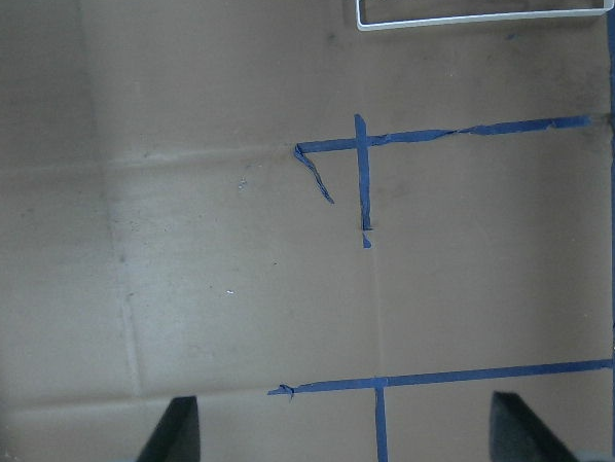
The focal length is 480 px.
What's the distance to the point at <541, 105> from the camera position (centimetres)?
That's 44.9 centimetres.
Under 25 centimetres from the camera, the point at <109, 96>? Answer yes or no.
no
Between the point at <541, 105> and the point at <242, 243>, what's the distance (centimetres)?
I get 31.3 centimetres.
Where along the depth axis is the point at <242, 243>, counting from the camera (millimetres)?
Around 472 millimetres.
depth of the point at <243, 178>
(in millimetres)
The camera is 464 millimetres from the point at <243, 178>.
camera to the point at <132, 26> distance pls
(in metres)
0.448 metres or so.
